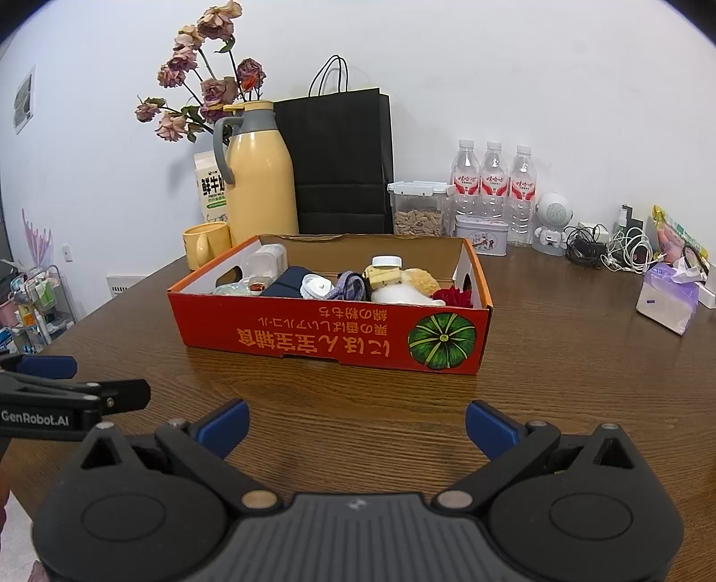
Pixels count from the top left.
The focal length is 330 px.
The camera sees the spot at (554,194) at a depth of 58.7 cm.
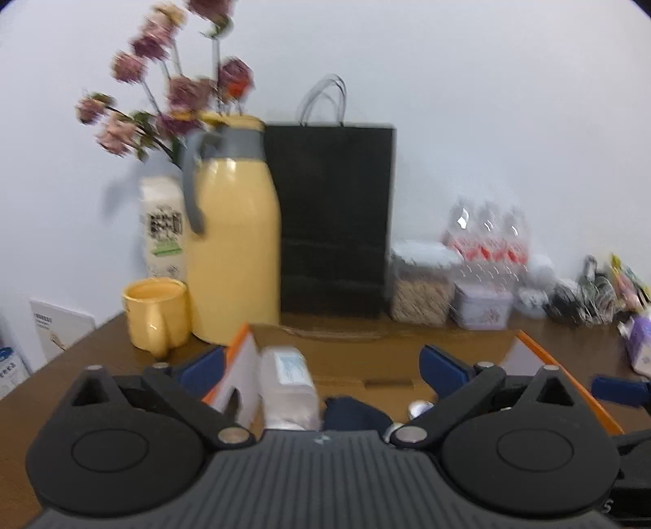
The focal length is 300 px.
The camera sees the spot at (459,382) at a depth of 9.8 cm.
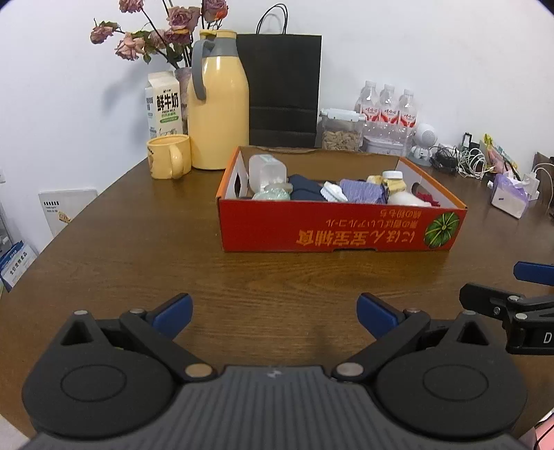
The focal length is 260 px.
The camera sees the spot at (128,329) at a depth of 7.5 cm.
